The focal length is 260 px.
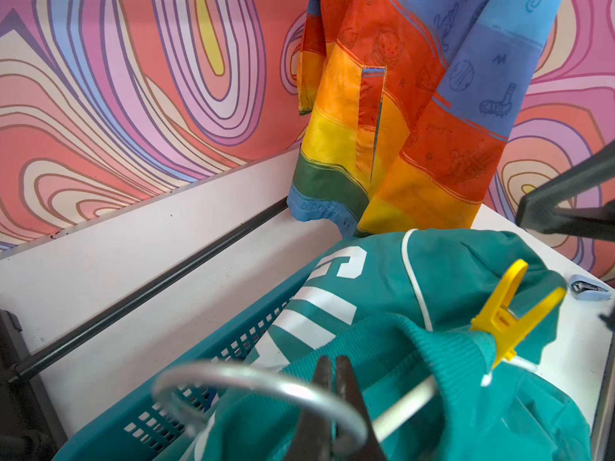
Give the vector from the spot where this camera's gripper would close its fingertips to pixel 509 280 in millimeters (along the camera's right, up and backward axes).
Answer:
(95, 25, -28)

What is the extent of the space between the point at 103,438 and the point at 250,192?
414 millimetres

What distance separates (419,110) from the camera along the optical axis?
0.23 metres

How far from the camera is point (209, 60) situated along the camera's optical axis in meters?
0.48

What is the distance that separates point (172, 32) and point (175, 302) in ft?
1.31

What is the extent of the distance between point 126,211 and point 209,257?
0.22 m

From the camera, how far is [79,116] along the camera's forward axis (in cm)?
42.5

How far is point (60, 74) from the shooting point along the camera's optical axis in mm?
387

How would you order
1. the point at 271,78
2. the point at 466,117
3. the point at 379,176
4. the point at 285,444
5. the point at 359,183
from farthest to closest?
the point at 271,78 → the point at 359,183 → the point at 379,176 → the point at 466,117 → the point at 285,444

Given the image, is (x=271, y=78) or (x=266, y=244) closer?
(x=266, y=244)

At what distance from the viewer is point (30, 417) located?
0.29 m

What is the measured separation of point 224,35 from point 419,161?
44.2cm

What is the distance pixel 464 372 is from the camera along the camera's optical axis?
105 mm

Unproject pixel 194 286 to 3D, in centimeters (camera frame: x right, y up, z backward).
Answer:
(-17.0, -8.0, -41.4)

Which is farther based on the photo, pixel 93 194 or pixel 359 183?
pixel 93 194

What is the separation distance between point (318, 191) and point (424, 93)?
0.18m

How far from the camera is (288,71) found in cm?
58.8

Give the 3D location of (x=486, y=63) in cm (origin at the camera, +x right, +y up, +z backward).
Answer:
(12.5, 10.9, -16.7)

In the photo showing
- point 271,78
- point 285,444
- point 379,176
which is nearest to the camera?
point 285,444

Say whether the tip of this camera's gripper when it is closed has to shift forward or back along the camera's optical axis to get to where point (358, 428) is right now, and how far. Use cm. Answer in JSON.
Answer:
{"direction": "back", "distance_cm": 3.3}

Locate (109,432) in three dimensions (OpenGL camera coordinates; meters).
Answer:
(-0.154, -0.149, -0.221)

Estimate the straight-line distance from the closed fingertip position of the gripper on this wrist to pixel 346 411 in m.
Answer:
0.03

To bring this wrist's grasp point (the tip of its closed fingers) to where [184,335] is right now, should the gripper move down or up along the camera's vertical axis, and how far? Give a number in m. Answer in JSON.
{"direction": "down", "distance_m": 0.083}

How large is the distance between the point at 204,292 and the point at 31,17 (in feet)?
1.26

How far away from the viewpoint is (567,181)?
0.347 ft

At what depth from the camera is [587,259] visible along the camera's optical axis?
0.51 m

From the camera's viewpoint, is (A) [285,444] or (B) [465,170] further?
(B) [465,170]
